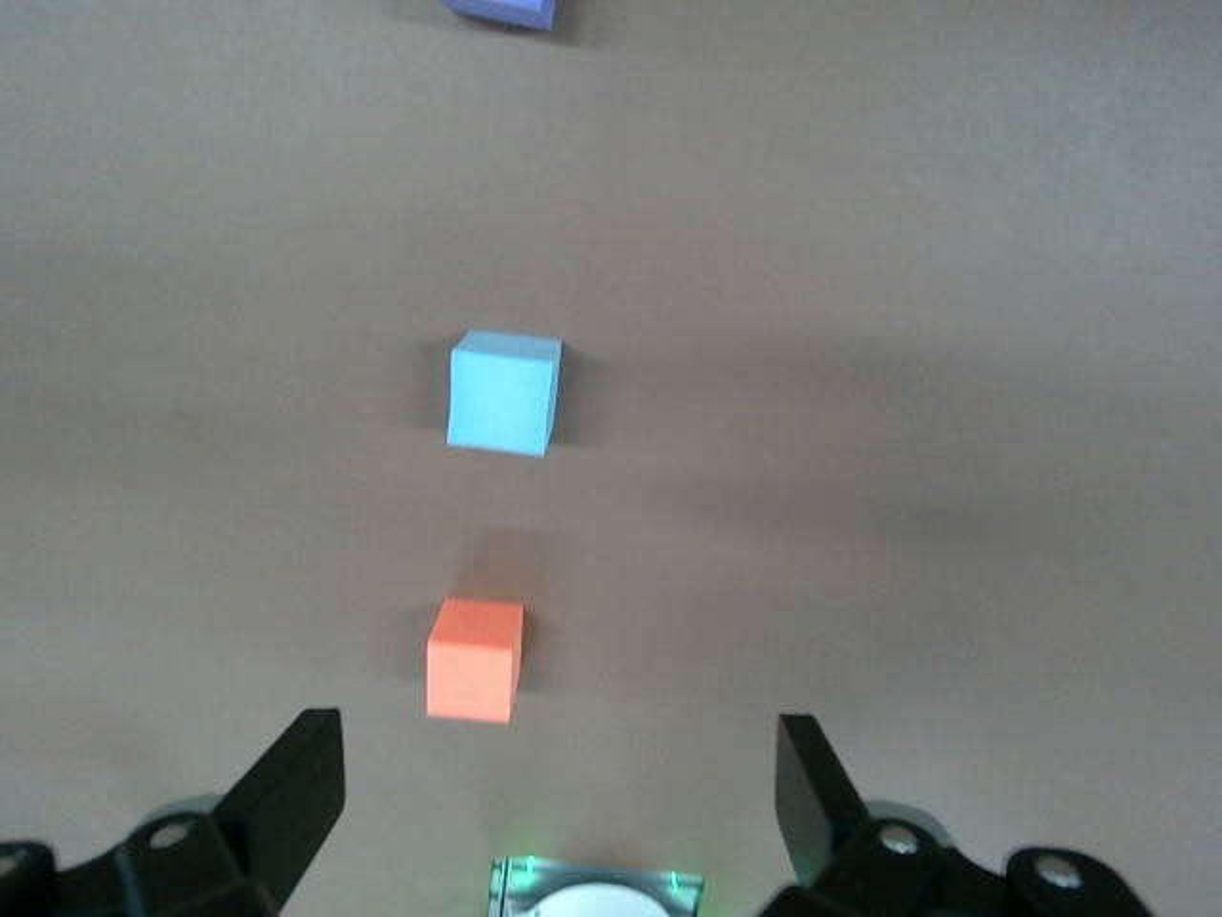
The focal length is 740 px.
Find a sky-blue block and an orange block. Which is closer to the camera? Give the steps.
Sky-blue block: at (503, 373), depth ≈ 44.4 cm
Orange block: at (478, 635), depth ≈ 53.1 cm
Depths: 44.4 < 53.1
Answer: sky-blue block
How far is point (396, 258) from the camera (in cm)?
47.5
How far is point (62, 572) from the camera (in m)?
0.560
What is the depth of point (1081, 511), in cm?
53.8
